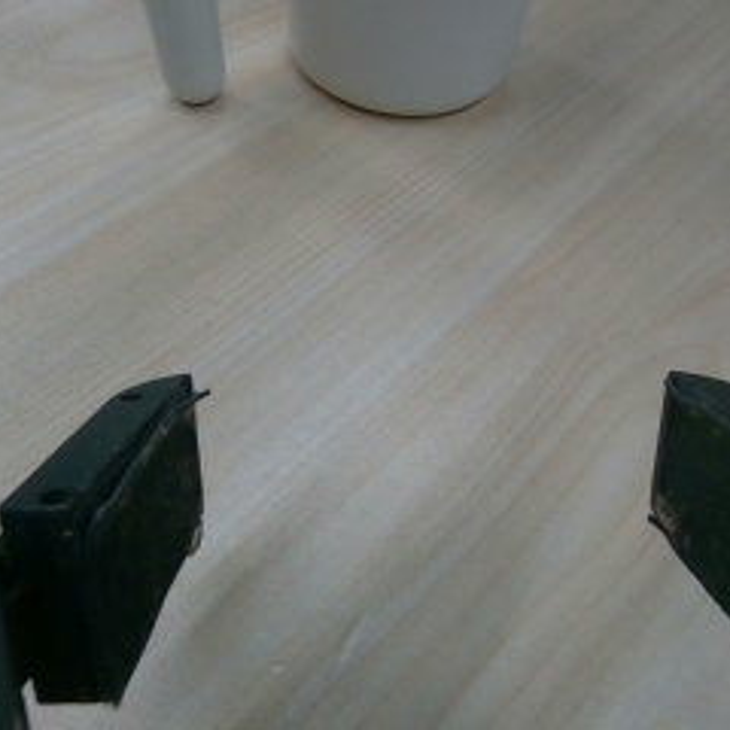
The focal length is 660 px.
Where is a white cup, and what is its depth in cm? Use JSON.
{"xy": [412, 56], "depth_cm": 17.5}
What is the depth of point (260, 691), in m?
0.110
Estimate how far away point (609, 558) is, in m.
0.127
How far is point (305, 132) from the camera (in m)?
0.188
